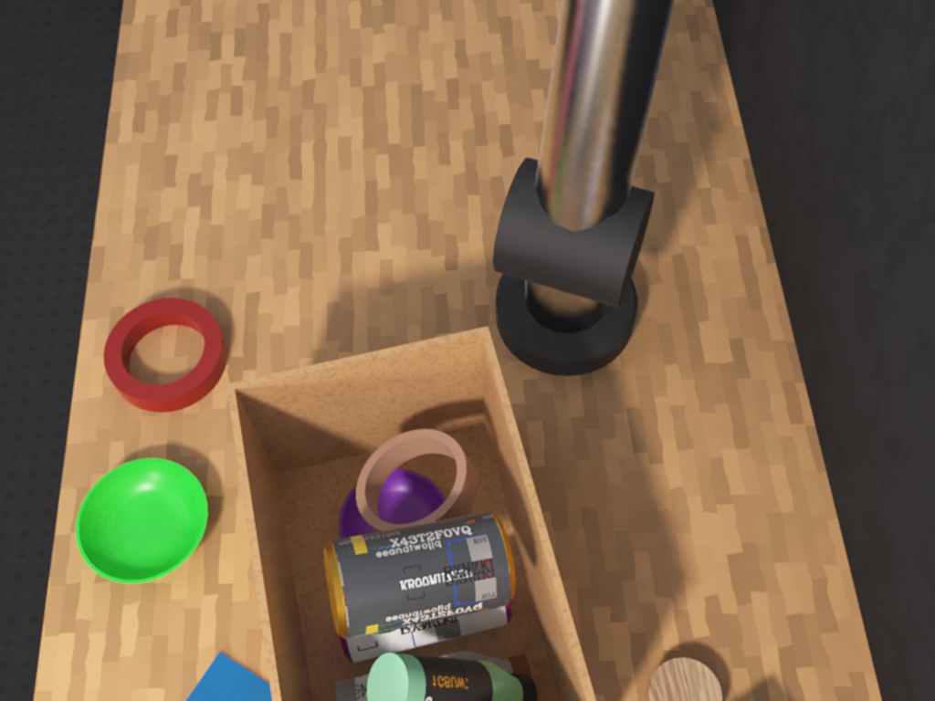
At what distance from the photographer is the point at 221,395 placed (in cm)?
97.1

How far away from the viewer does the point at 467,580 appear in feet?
2.323

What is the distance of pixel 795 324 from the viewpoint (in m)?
0.977

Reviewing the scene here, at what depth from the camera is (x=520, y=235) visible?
33.20 inches

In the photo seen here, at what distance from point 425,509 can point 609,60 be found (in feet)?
1.324

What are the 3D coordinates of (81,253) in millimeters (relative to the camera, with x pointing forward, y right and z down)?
(2168, -790, -199)

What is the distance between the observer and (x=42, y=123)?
92.00 inches

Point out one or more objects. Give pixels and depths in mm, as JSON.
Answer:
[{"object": "can", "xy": [418, 574], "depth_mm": 701}]

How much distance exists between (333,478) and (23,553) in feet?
3.859

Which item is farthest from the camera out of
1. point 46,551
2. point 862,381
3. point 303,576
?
point 46,551

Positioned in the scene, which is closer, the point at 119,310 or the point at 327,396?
the point at 327,396

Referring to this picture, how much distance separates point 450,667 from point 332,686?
0.516 ft

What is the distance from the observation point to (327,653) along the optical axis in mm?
854

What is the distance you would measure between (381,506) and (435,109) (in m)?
0.450

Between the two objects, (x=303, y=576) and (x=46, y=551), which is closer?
(x=303, y=576)

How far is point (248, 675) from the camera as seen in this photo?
2.783 feet

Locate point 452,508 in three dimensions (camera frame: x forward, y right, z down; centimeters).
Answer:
(77.9, -1.1, 11.7)

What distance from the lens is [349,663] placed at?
2.789 feet
